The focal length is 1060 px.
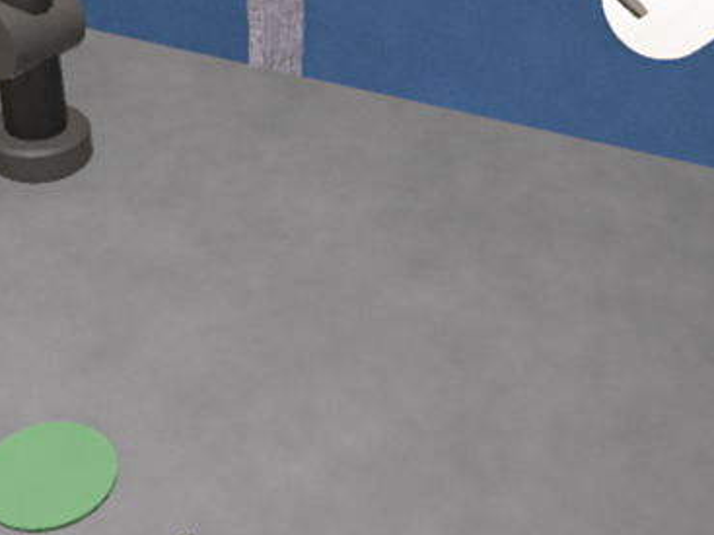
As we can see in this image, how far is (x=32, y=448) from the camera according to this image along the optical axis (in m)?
0.724

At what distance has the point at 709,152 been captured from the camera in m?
2.536

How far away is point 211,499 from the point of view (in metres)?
0.704

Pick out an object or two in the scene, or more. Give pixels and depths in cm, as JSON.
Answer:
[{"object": "coaster", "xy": [45, 477], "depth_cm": 70.6}]

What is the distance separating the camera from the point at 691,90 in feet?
9.101
